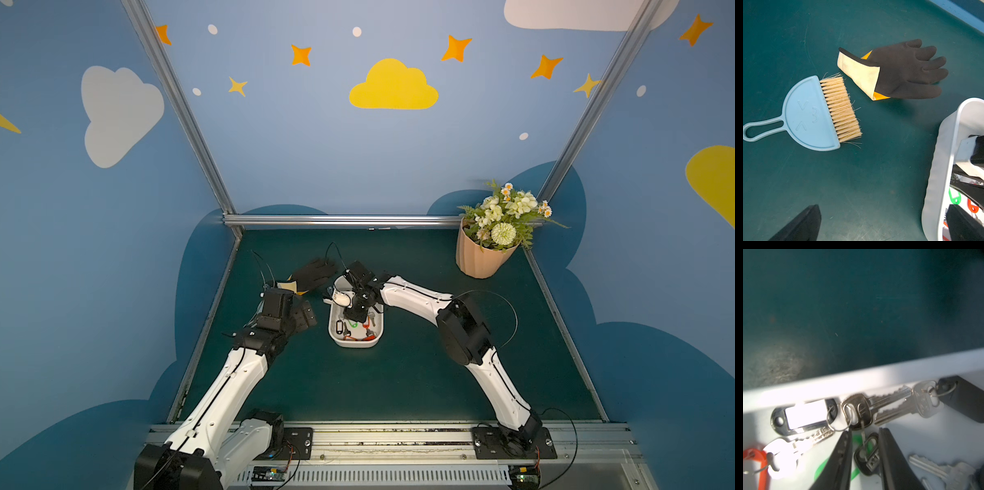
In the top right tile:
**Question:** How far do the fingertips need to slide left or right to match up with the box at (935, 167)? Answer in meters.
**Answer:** 0.084 m right

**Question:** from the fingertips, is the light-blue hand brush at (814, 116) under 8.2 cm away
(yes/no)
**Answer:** No

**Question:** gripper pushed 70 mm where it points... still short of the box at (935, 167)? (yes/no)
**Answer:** Yes

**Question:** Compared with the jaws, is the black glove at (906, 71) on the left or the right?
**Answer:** Right

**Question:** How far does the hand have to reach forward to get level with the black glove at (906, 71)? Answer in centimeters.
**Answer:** 20.8 cm

